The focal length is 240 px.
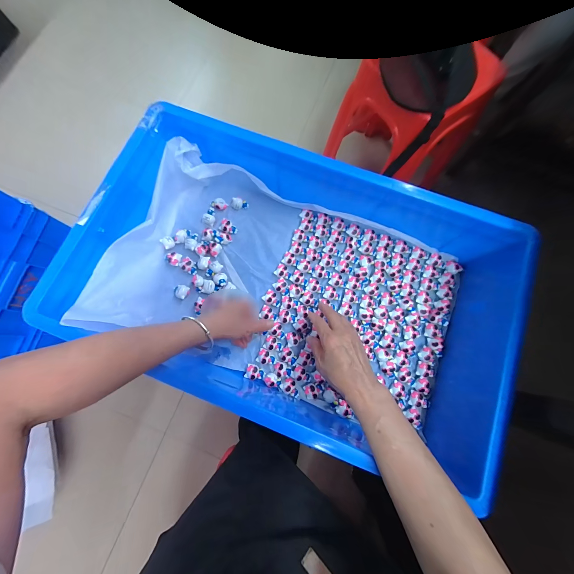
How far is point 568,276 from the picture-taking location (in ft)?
1.205

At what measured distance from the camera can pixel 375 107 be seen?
0.707 m

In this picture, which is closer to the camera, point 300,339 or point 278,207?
point 300,339

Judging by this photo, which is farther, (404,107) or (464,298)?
(404,107)

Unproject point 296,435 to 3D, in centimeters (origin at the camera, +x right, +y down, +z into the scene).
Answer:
(1.2, 18.6, 30.5)

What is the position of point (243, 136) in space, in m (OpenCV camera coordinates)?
(-0.089, -0.308, 0.499)

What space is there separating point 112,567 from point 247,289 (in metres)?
1.007

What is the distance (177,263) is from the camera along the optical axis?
47.7 centimetres

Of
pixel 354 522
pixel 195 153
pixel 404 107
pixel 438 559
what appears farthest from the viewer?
pixel 354 522

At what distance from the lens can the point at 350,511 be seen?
0.752 meters

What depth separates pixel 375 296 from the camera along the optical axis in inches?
18.41

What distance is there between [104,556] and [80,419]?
428mm

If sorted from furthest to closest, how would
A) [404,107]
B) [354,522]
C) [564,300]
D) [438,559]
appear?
[354,522] → [404,107] → [564,300] → [438,559]

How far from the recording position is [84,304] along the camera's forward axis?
375mm

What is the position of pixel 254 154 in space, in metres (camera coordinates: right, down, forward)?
(-0.069, -0.286, 0.524)

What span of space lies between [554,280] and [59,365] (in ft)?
2.204

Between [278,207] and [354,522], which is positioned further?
[354,522]

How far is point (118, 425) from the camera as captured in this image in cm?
89.1

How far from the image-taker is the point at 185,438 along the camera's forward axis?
84.9 centimetres

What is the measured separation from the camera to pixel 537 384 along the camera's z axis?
37.3 cm

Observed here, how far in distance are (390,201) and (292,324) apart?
358 millimetres

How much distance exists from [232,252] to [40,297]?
0.957 feet

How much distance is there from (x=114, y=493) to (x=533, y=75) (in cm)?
198.5
